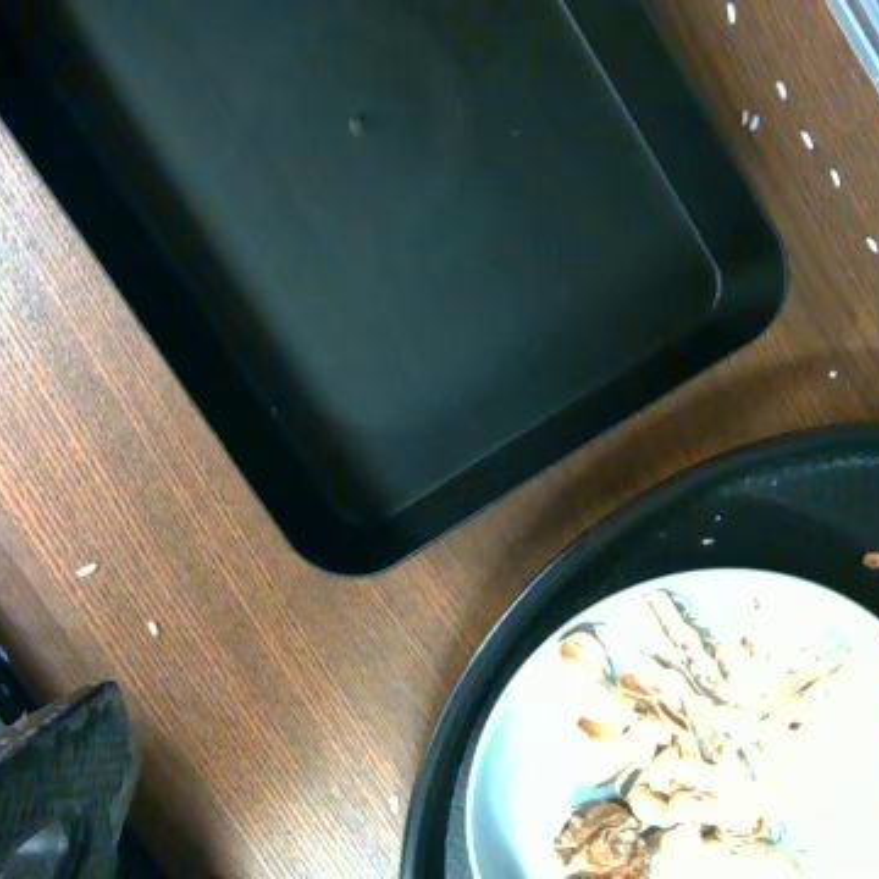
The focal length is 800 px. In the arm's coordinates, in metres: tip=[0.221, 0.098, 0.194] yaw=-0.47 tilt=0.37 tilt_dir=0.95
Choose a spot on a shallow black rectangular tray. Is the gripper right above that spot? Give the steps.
Shallow black rectangular tray: pixel (406, 196)
Spot straight below the gripper: (490, 489)
Error right in the picture ≈ -0.031 m
Error up in the picture ≈ 0.104 m
Picture right, in the arm's axes = (cos(yaw), sin(yaw)) = (cos(-0.47), sin(-0.47)) = (0.892, -0.453)
Picture up, in the arm's axes = (-sin(yaw), cos(yaw)) = (0.453, 0.892)
Move = error right × picture right + error up × picture up = -0.031 × (0.892, -0.453) + 0.104 × (0.453, 0.892) = (0.019, 0.107) m
Goal = tip + move = (0.221, 0.098) + (0.019, 0.107) = (0.240, 0.205) m
Length of the move = √(0.019² + 0.107²) = 0.109 m
Lined up (within 0.02 m)? 0.109 ≥ 0.02, so no
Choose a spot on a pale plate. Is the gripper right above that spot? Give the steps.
Pale plate: pixel (850, 838)
Spot straight below the gripper: (490, 489)
Error right in the picture ≈ 0.146 m
Error up in the picture ≈ -0.144 m
Picture right, in the arm's axes = (cos(yaw), sin(yaw)) = (cos(-0.47), sin(-0.47)) = (0.892, -0.453)
Picture up, in the arm's axes = (-sin(yaw), cos(yaw)) = (0.453, 0.892)
Move = error right × picture right + error up × picture up = 0.146 × (0.892, -0.453) + (-0.144) × (0.453, 0.892) = (0.065, -0.195) m
Goal = tip + move = (0.221, 0.098) + (0.065, -0.195) = (0.286, -0.097) m
Length of the move = √(0.065² + (-0.195)²) = 0.206 m
Lined up (within 0.02 m)? 0.206 ≥ 0.02, so no
